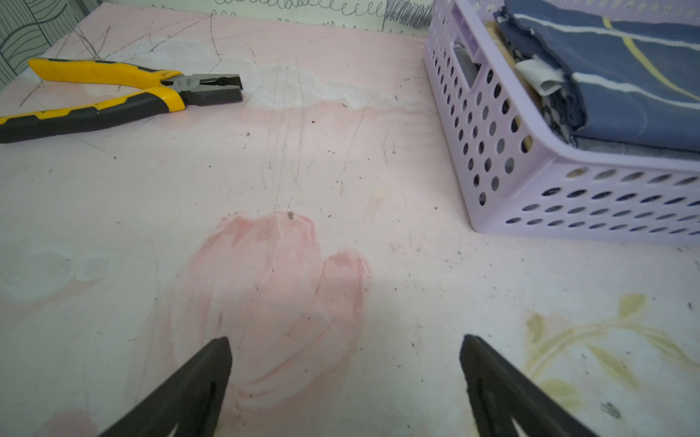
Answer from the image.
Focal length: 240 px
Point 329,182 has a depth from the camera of 18.9 cm.
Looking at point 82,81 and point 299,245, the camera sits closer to point 299,245.
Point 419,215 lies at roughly 18.0 cm from the camera.
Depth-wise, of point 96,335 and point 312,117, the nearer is point 96,335.
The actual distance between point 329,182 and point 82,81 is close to 23.8 cm.
